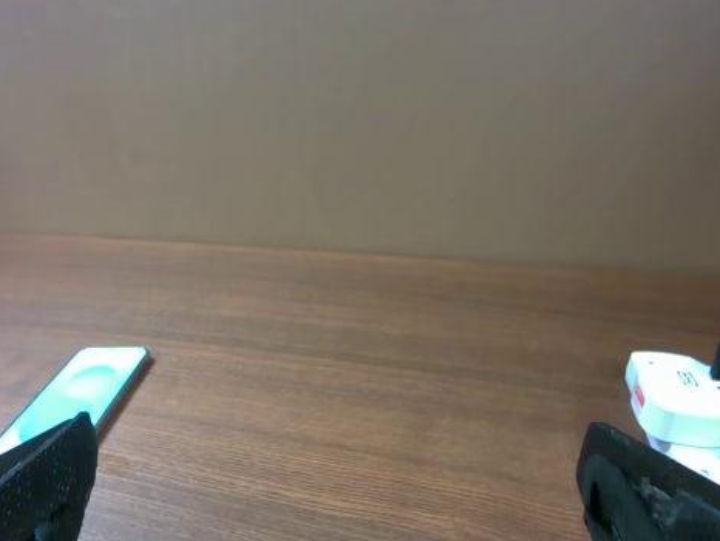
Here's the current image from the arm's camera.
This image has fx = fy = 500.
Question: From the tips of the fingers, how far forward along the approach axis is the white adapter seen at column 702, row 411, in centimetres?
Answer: approx. 15.7 cm

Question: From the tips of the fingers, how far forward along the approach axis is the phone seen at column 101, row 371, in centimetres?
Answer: approx. 27.3 cm

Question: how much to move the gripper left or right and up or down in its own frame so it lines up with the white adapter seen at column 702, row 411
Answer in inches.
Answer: right 8.3 in, down 5.1 in

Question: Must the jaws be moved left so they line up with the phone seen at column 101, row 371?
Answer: yes

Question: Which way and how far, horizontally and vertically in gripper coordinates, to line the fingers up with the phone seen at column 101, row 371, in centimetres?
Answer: left 20.3 cm, down 19.0 cm

